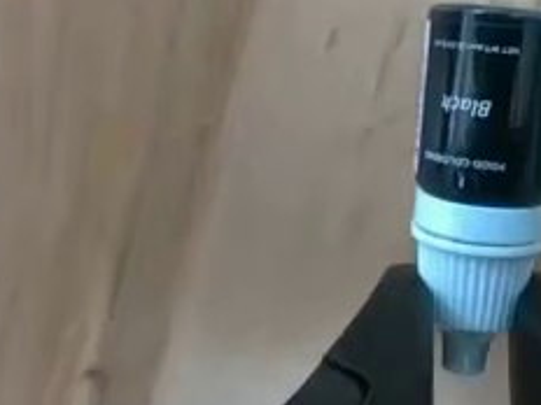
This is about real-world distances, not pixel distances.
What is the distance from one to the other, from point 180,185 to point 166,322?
0.81 inches

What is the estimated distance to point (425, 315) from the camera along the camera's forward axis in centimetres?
8.6

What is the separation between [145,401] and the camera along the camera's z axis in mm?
119

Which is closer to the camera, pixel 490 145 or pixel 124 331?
pixel 490 145

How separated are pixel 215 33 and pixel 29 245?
40 millimetres

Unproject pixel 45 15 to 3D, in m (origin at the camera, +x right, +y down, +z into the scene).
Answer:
(-0.030, -0.026, 0.111)

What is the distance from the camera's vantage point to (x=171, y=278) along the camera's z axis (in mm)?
116

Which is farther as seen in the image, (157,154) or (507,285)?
(157,154)

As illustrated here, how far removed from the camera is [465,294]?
9.2cm

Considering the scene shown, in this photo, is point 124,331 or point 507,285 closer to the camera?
point 507,285

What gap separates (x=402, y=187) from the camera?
0.365 feet

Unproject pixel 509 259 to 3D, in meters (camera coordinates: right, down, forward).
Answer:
(0.030, 0.007, 0.091)

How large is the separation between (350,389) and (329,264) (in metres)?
0.045

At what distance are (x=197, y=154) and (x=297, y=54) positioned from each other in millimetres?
20

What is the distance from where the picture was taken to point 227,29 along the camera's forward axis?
0.110 m

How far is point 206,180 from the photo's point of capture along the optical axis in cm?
11.3

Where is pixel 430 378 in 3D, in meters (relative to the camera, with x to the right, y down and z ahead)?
(0.015, 0.017, 0.071)

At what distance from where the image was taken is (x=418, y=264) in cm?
9.8

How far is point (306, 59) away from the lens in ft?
0.359

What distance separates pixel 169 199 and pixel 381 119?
0.107 ft
